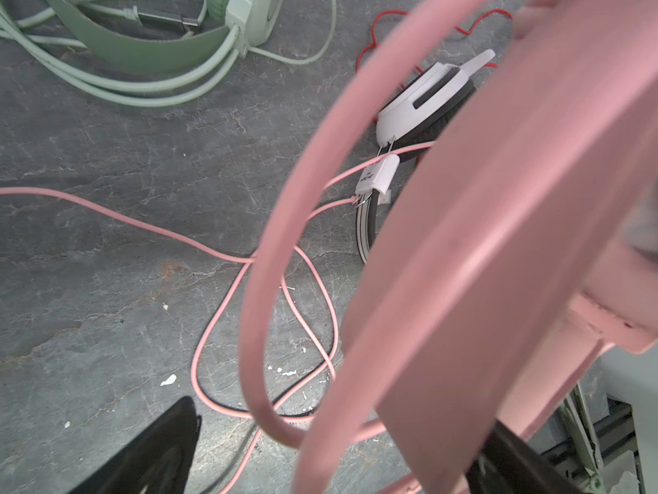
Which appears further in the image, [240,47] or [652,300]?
[240,47]

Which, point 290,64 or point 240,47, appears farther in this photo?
point 290,64

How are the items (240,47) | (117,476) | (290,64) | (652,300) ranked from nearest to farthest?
1. (117,476)
2. (652,300)
3. (240,47)
4. (290,64)

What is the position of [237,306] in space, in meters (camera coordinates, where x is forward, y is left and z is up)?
(0.244, 0.081, -0.050)

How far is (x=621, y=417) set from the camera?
468 millimetres

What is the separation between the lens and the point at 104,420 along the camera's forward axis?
0.198m

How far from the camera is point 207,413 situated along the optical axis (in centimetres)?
22.5

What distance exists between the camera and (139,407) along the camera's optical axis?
0.679 ft

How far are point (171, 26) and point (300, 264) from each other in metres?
0.230

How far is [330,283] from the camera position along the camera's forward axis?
282 mm

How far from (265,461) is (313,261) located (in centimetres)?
17.0

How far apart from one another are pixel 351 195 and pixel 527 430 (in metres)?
0.233

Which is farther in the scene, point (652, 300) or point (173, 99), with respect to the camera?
point (173, 99)

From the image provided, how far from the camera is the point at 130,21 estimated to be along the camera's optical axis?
0.234 m

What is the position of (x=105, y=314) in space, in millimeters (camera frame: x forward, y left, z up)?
(206, 168, -47)

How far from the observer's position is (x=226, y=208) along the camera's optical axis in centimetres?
25.1

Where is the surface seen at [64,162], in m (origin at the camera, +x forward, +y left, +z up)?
(0.207, 0.199, 0.060)

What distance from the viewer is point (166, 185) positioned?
0.233 m

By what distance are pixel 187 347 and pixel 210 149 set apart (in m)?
0.162

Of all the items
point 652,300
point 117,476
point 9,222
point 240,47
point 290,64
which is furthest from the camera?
point 290,64

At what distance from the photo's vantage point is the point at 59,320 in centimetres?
19.5
